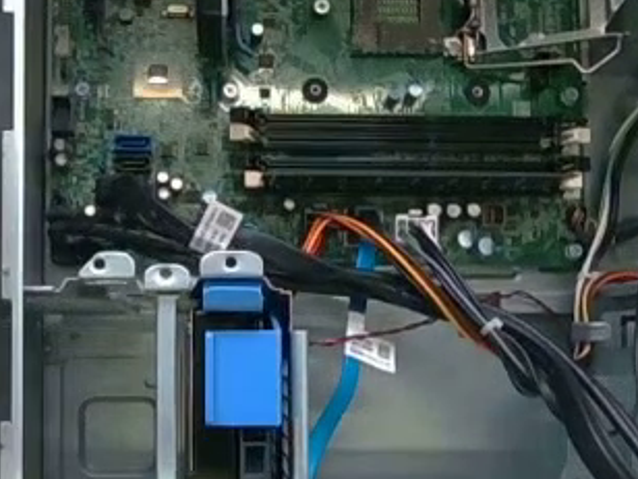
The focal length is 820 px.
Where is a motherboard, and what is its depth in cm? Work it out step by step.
Position in the image: (322, 5)
Endpoints: (52, 34), (584, 41)
Size in pixels = sqrt((584 - 52)**2 + (41 - 34)**2) = 532 px
Physical size ~ 23.5 cm
Depth = focal length * physical size / size in pixels = 820 * 23.5 / 532 = 36.2 cm
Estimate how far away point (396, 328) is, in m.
0.332
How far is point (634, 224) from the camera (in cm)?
38.7
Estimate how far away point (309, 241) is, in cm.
33.2
